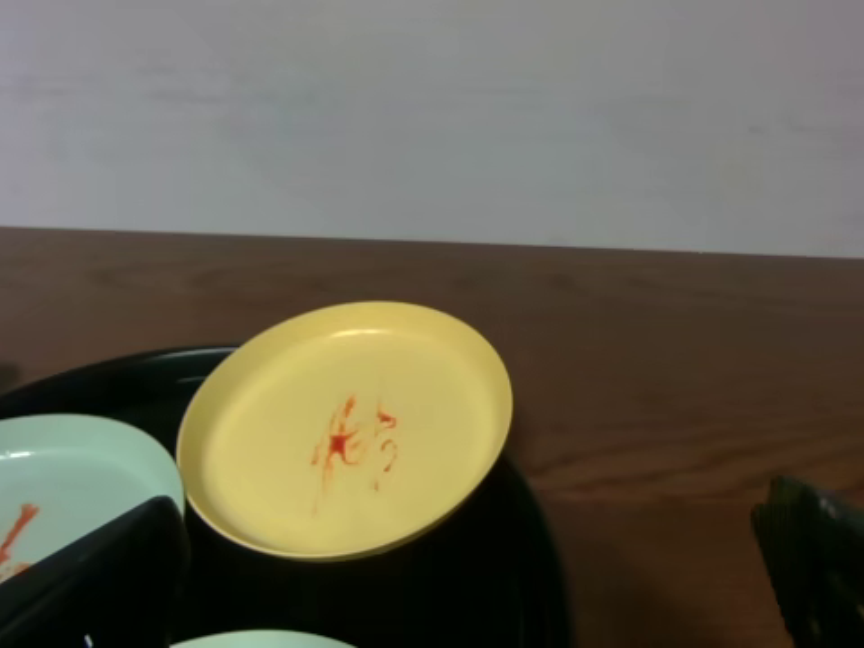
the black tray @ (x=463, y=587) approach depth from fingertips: 4.6 inches
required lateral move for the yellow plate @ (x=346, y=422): left
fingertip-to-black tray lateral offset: 0.1 inches right
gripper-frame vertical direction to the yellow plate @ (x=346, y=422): down
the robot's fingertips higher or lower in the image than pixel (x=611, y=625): higher
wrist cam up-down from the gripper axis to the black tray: 5.8 inches down
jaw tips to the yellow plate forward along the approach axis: 8.1 inches
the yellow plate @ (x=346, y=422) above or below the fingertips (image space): above
